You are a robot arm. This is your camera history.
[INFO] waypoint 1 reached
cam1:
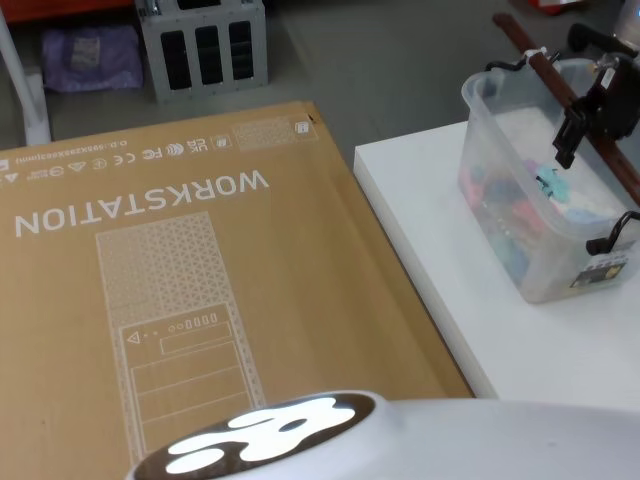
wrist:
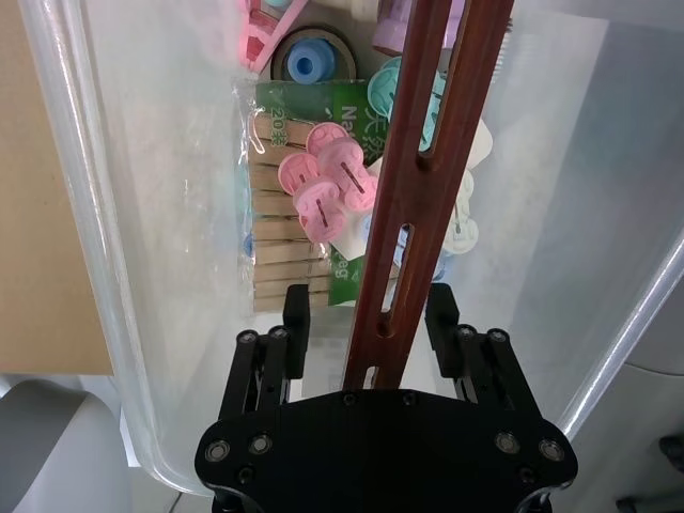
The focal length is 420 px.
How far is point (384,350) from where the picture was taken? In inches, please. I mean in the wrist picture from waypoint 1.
Approximately 5.6 inches.
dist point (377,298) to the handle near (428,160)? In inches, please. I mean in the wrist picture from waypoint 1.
Approximately 1.8 inches.
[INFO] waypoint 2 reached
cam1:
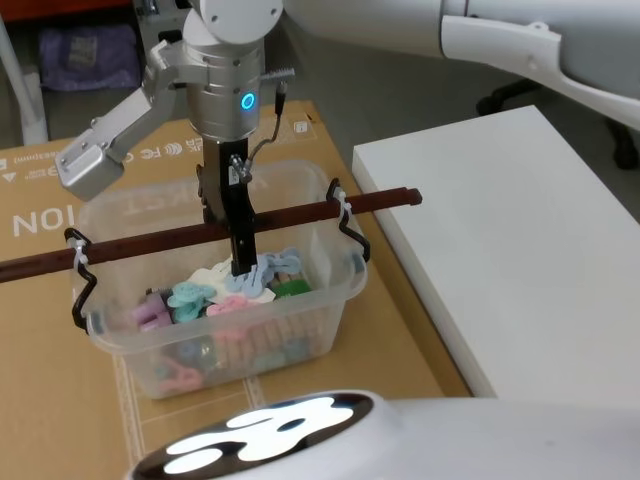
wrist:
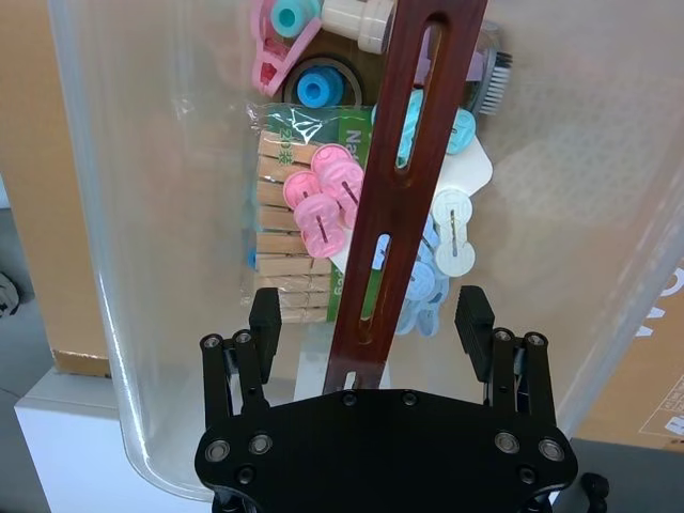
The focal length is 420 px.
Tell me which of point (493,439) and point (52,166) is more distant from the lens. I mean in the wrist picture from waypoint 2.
Point (52,166).
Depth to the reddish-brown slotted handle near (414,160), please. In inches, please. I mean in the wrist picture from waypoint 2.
Approximately 4.0 inches.
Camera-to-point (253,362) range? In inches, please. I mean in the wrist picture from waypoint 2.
Approximately 5.7 inches.
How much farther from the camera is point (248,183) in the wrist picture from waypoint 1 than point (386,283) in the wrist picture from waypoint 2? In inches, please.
5.2 inches.
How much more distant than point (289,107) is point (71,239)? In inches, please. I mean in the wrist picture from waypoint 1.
Approximately 5.1 inches.
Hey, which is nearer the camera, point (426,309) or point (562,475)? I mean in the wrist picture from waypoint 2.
Point (562,475).
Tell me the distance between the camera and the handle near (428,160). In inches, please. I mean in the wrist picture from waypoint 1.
Approximately 4.4 inches.
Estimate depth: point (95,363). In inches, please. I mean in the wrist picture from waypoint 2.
Approximately 15.5 inches.
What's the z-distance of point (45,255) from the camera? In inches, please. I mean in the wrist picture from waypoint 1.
Approximately 14.4 inches.
